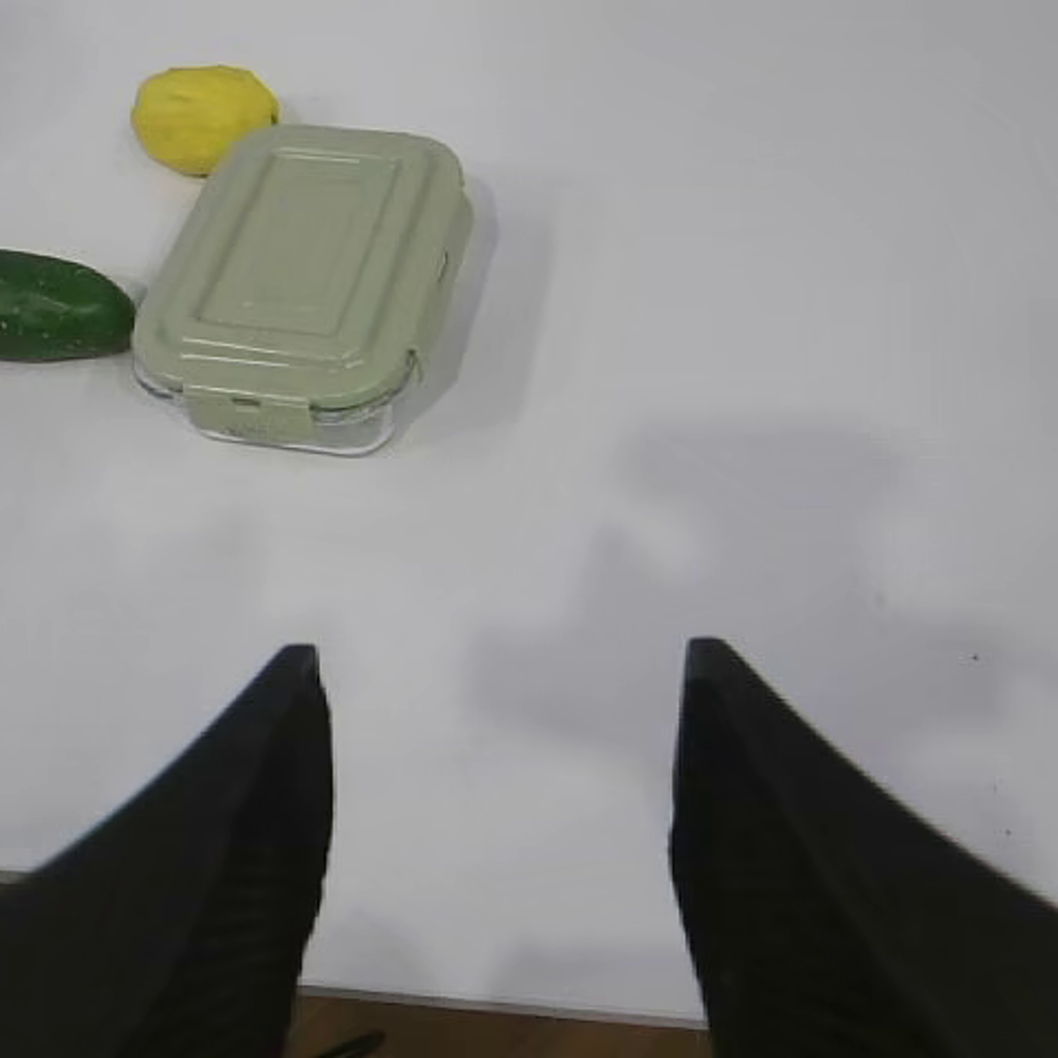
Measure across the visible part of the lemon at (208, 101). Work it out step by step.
Physical size: about 6.0 cm
Edges: (146, 150), (247, 72)
Size in pixels = sqrt((247 - 146)^2 + (150 - 72)^2) = 128 px
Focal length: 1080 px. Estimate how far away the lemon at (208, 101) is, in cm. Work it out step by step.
Distance = focal length * physical size / size in pixels = 1080 * 6.0 / 128 = 50.6 cm
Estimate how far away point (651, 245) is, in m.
0.49
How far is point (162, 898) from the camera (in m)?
0.07
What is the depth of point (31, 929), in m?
0.07
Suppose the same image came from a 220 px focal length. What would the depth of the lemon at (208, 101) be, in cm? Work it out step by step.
Distance = focal length * physical size / size in pixels = 220 * 6.0 / 128 = 10.3 cm
